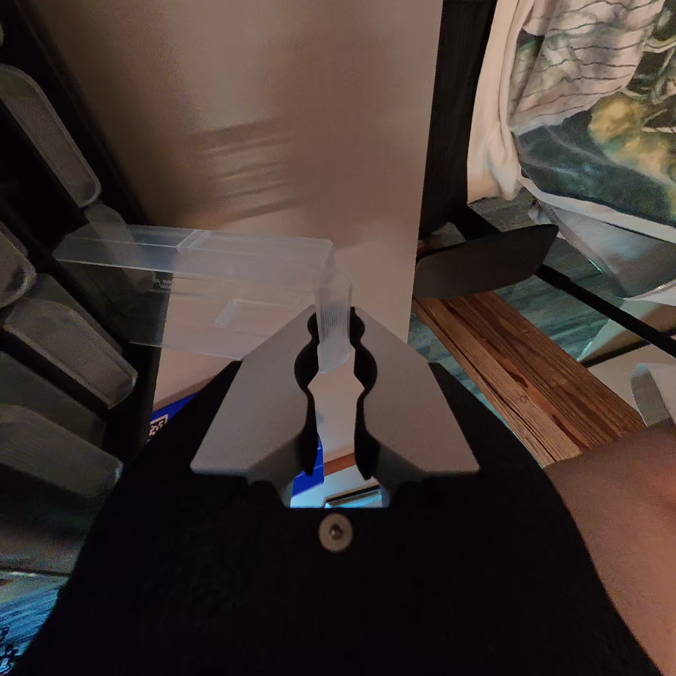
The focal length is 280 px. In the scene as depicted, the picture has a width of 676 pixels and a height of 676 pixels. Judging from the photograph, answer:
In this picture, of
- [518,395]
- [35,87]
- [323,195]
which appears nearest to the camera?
[35,87]

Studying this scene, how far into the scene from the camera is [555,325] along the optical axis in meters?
2.086

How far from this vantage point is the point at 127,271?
16.4 centimetres

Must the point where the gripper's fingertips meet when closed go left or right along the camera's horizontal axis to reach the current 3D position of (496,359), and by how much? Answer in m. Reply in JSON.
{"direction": "right", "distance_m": 0.419}

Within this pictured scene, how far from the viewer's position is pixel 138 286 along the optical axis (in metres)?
0.171

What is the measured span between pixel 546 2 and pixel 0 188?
372mm

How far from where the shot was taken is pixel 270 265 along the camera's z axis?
0.390 ft

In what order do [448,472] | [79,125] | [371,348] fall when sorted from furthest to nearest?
[79,125] > [371,348] > [448,472]

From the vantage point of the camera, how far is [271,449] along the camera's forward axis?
0.068 metres

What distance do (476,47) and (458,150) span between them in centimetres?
7.9

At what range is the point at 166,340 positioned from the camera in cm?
16.1

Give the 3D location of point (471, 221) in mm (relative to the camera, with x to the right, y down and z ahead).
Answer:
(219, -190, 465)

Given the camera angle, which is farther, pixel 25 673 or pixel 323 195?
pixel 323 195

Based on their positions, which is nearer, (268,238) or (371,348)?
(371,348)

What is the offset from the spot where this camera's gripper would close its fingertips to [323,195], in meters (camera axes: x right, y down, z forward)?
(-0.012, -0.107, 0.089)

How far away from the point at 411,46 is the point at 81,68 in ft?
0.657

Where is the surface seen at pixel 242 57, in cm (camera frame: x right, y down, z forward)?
(-5.8, -17.0, 17.2)

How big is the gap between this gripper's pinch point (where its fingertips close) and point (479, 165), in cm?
30.1

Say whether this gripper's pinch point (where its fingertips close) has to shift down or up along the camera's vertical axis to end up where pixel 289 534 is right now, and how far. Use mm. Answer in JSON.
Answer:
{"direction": "down", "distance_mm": 49}

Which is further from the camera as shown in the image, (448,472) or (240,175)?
(240,175)

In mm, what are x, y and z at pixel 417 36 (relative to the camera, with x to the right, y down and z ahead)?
(53, -201, 190)

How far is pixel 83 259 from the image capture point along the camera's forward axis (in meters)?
0.122

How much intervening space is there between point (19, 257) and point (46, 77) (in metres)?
0.122

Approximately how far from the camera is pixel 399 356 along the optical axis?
0.325 feet

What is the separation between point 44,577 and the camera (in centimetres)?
8.3

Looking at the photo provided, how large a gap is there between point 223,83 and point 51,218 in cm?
12.8

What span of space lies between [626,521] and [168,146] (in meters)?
0.355
